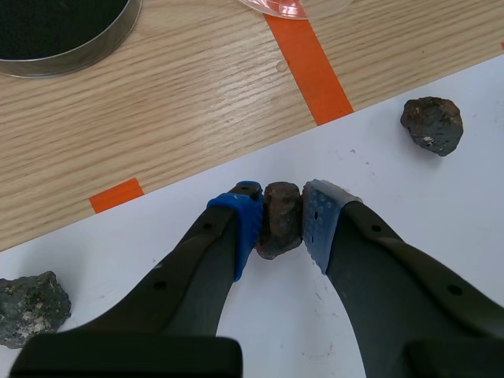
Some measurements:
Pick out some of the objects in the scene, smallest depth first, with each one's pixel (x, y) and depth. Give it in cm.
dark gray rock: [30, 306]; 9.7 cm
white paper sheet: [287, 318]; 12.4 cm
orange tape strip: [126, 191]; 12.5 cm
dark gray rock: [435, 124]; 13.0 cm
round metal container: [105, 35]; 13.1 cm
dark gray rock: [281, 231]; 14.2 cm
orange tape strip: [322, 91]; 14.5 cm

